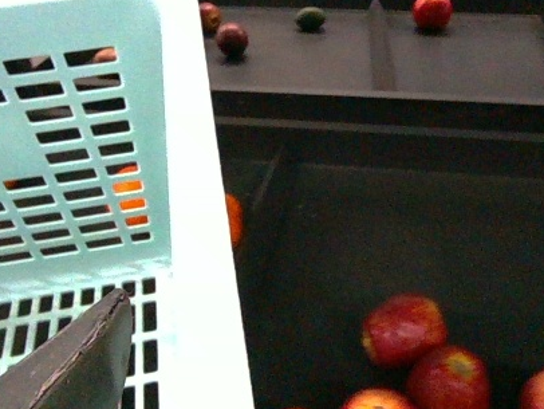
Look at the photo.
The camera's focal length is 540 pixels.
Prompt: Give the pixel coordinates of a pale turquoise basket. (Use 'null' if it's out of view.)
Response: (52, 133)

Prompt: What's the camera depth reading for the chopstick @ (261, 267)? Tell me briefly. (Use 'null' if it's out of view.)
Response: null

